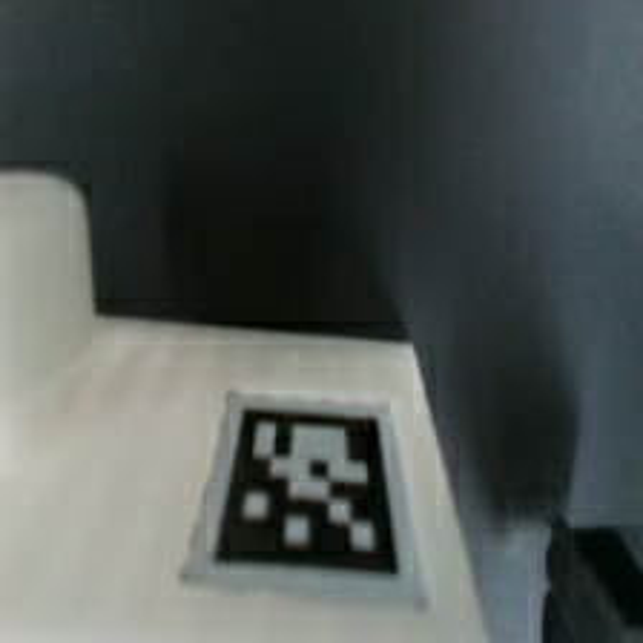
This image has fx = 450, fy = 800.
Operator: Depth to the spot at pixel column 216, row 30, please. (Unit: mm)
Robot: 72mm
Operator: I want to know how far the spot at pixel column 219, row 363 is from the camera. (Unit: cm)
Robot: 7.3cm
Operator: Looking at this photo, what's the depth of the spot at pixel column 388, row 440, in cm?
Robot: 6.3cm
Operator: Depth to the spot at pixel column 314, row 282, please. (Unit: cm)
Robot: 8.0cm
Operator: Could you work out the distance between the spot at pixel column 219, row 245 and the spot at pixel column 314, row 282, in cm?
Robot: 1.7cm
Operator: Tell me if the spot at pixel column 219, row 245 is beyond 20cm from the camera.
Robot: nope
